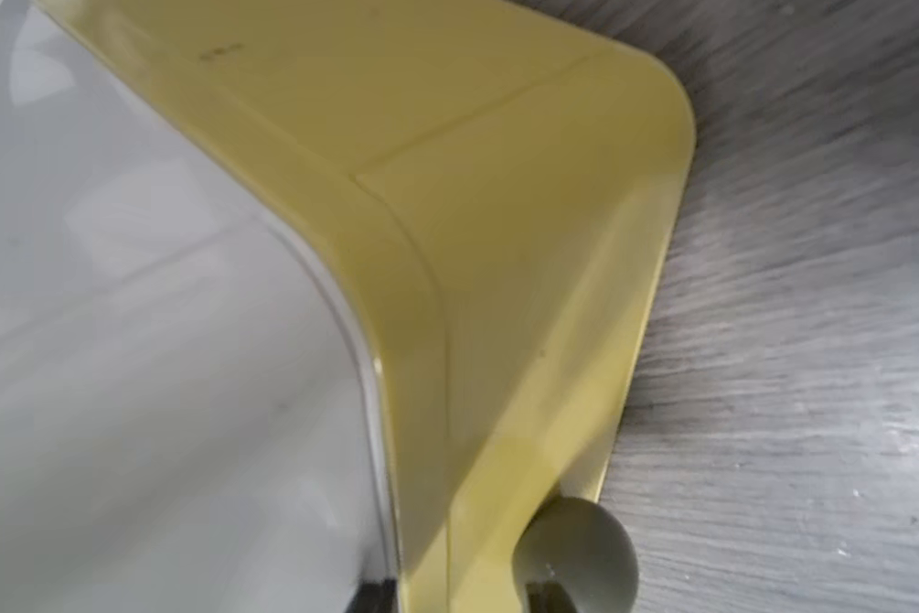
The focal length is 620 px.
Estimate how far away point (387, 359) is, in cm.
7.0
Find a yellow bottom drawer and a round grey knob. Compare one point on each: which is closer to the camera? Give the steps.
Yellow bottom drawer: at (480, 182), depth ≈ 8.0 cm
Round grey knob: at (578, 566), depth ≈ 12.6 cm
Comparison: 8.0 < 12.6
Closer to the camera: yellow bottom drawer
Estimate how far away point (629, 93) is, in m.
0.100
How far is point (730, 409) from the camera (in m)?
0.130
